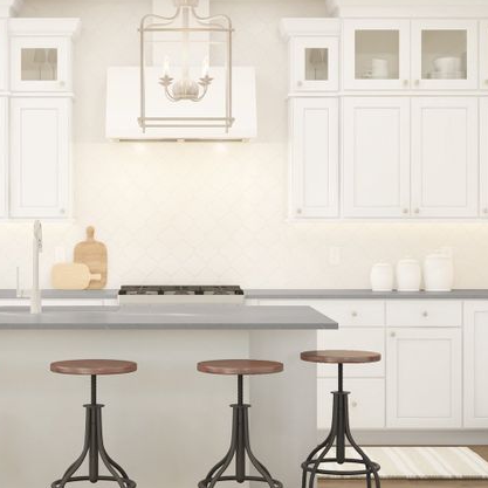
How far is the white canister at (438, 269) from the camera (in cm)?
697.7
